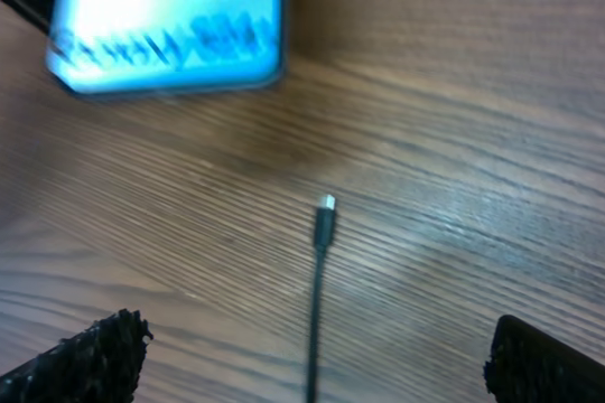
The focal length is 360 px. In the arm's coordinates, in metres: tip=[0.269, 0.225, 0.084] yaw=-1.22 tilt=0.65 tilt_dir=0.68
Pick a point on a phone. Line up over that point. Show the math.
Phone: at (130, 46)
Spot straight below the gripper: (368, 300)
Gap right in the image ≈ -0.072 m
Gap up in the image ≈ 0.094 m
Image right, in the arm's axes = (cos(yaw), sin(yaw)) = (cos(-1.22), sin(-1.22)) = (0.344, -0.939)
Image up, in the arm's axes = (-sin(yaw), cos(yaw)) = (0.939, 0.344)
Move = gap right × image right + gap up × image up = -0.072 × (0.344, -0.939) + 0.094 × (0.939, 0.344) = (0.063, 0.100) m
Target = tip + move = (0.269, 0.225) + (0.063, 0.100) = (0.332, 0.325) m
Distance to move = √(0.063² + 0.100²) = 0.118 m
Lined up to begin with (within 0.02 m)? 0.118 ≥ 0.02, so no
